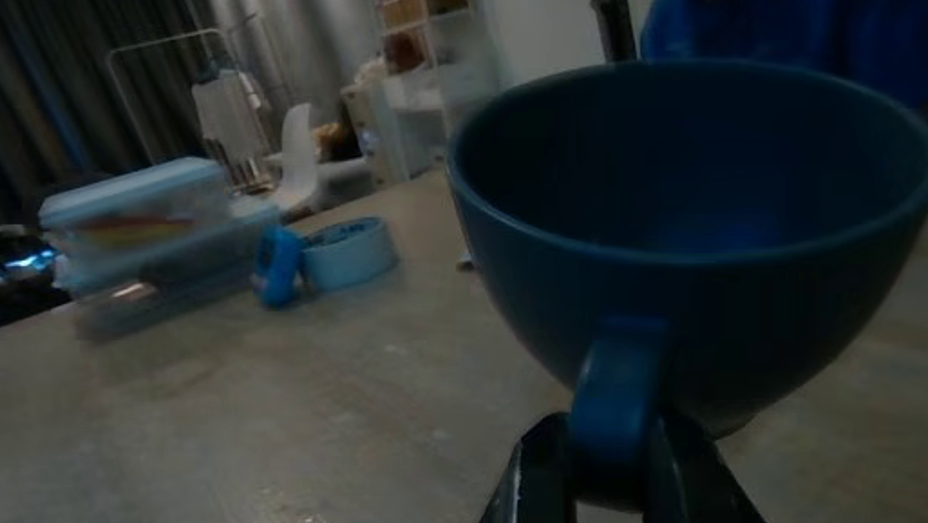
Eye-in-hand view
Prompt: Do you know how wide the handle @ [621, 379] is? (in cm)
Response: It measures about 1.1cm.

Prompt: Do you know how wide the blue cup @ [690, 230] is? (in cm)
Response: It measures about 9.2cm.

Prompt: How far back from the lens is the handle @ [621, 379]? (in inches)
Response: It's roughly 4.1in from the lens.

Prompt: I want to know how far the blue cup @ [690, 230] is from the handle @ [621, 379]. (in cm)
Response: Roughly 10.3cm in a straight line.

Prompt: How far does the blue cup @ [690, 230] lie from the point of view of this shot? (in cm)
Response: About 19.8cm.

